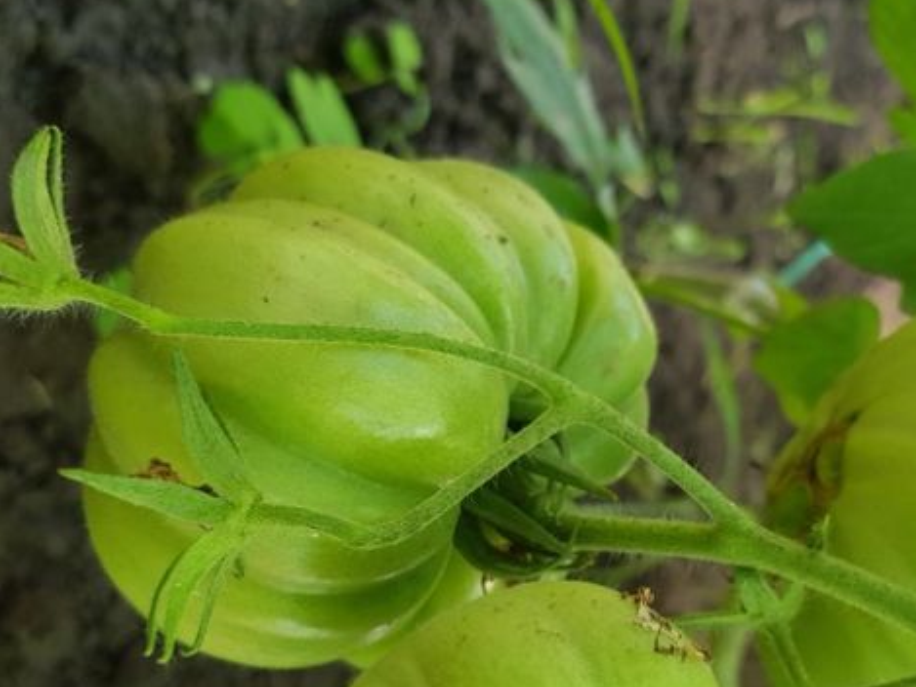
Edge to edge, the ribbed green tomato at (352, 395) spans 9.9 cm.
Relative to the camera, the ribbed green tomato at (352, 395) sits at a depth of 34.9 cm.
